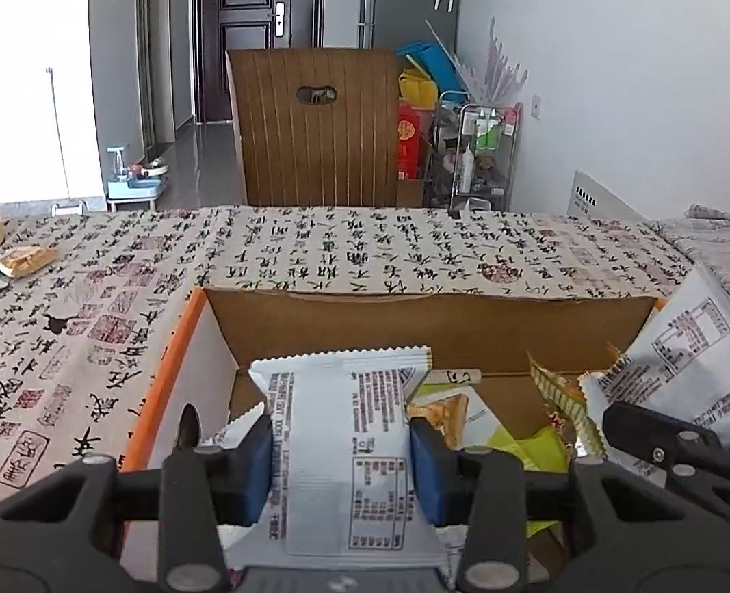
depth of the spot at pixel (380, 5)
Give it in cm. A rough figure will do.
256cm

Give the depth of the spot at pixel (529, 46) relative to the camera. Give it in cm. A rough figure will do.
176cm

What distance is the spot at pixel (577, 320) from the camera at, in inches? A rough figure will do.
13in

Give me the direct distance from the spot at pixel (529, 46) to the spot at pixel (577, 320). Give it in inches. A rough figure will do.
71in

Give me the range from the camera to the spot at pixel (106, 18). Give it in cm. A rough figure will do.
222cm

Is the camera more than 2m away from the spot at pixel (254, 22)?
yes

